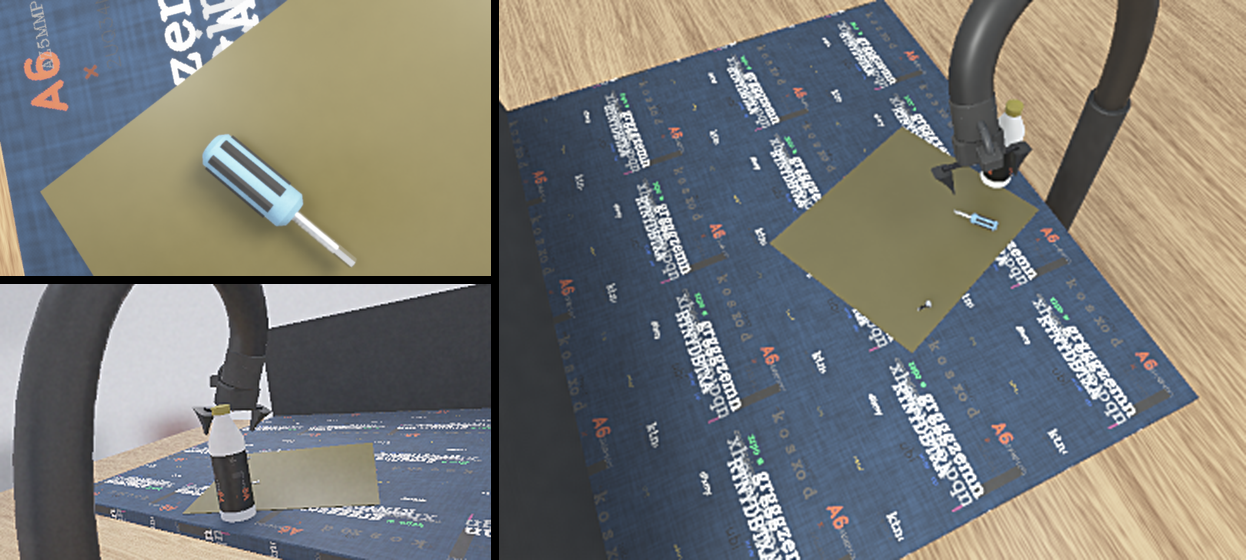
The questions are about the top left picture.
### How far must I translate sideways so my jaws align with the screwdriver in inches? Number only. Use signs: + is right.
+0.3

### What's the along-axis gap between the gripper tips and the screwdriver in inches? Number only.
3.6

